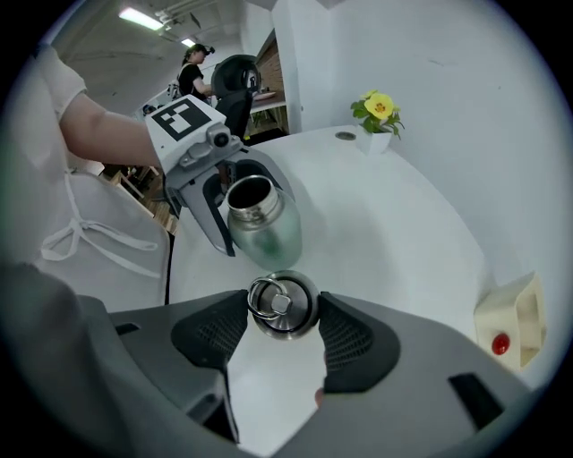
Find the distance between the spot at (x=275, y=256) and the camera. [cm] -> Around 14.1cm
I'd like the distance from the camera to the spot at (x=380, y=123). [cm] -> Around 22.0cm
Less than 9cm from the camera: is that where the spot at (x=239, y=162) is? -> No
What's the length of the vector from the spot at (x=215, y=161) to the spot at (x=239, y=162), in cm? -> Around 3.0cm
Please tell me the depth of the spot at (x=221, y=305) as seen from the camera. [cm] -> Around 6.6cm
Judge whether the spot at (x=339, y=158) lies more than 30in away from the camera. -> No
